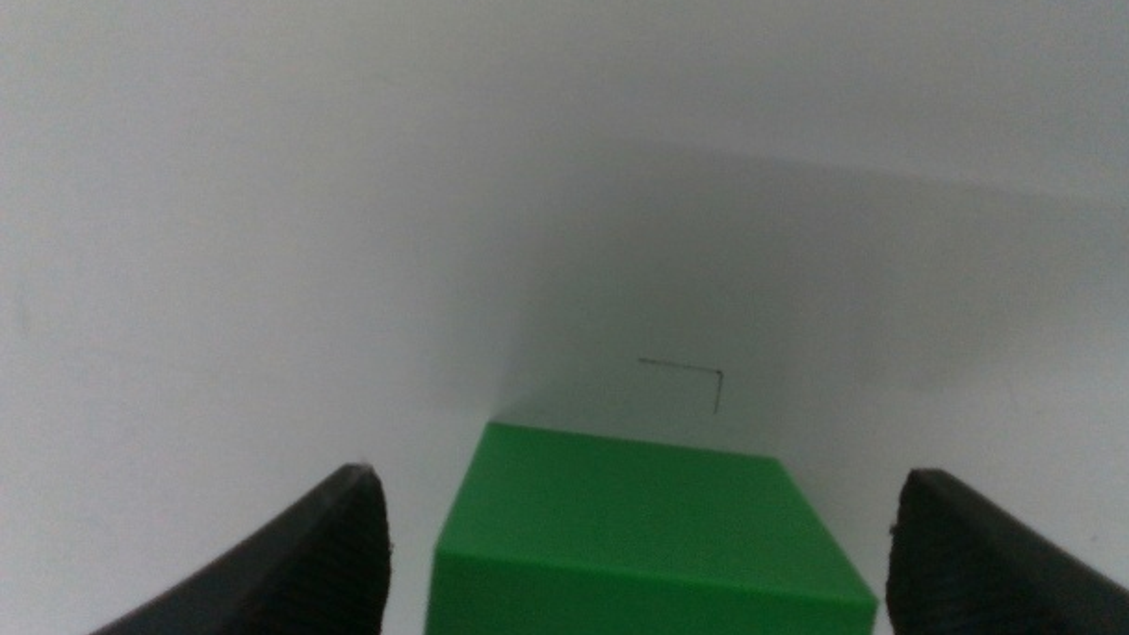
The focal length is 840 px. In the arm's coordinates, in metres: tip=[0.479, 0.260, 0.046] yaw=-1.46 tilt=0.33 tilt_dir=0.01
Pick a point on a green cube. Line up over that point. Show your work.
Green cube: at (617, 537)
Going straight down, the gripper lands at: (633, 535)
Error right in the picture ≈ -0.004 m
Error up in the picture ≈ 0.004 m
Picture right, in the arm's axes = (cos(yaw), sin(yaw)) = (cos(-1.46), sin(-1.46)) = (0.111, -0.994)
Picture up, in the arm's axes = (-sin(yaw), cos(yaw)) = (0.994, 0.111)
Move = error right * picture right + error up * picture up = -0.004 * (0.111, -0.994) + 0.004 * (0.994, 0.111) = (0.004, 0.004) m
New position = tip + move = (0.479, 0.260) + (0.004, 0.004) = (0.483, 0.264) m
Length of the move = sqrt(0.004^2 + 0.004^2) = 0.006 m
Lined up already (within 0.02 m)? 0.006 < 0.02, so yes
